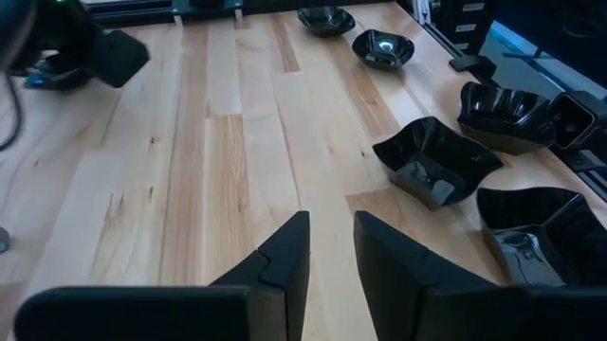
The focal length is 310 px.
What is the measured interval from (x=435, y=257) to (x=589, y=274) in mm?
238

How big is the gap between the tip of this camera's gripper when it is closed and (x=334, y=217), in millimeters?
164

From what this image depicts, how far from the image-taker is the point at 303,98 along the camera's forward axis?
1.284 ft

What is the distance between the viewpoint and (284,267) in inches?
2.58

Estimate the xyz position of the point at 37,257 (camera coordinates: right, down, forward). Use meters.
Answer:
(-0.220, 0.069, 0.249)

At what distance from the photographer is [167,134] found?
1.143 ft

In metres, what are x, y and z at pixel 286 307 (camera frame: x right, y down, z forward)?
(-0.004, 0.026, 0.059)

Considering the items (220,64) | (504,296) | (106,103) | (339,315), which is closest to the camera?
(504,296)

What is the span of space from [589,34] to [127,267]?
264.0 centimetres

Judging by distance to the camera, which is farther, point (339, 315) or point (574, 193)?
point (574, 193)

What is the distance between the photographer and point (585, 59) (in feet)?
6.25

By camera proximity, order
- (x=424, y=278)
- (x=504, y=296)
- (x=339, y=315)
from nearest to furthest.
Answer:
1. (x=504, y=296)
2. (x=424, y=278)
3. (x=339, y=315)

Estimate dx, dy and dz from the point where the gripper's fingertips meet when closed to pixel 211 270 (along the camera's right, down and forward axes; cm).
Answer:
(-8.4, 5.7, 13.0)

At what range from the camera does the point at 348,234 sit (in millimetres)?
260

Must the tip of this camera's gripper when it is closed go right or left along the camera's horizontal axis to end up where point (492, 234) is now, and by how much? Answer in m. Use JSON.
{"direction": "right", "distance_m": 0.137}

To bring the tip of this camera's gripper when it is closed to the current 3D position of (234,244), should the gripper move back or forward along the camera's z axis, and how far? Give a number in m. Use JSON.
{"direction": "forward", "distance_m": 0.145}

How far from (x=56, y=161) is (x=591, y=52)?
2645mm

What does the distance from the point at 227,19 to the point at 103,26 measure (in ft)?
0.71

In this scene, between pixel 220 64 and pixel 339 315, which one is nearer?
pixel 339 315

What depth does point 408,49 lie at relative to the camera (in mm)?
427

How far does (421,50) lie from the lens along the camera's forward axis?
471mm

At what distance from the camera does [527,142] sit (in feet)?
0.96

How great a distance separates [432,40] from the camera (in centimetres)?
49.2

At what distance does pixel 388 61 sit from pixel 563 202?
267 millimetres

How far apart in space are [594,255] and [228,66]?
0.45m

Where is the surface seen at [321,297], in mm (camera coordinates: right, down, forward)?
(12, 91, 225)

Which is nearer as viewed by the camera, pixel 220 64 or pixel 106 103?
pixel 106 103
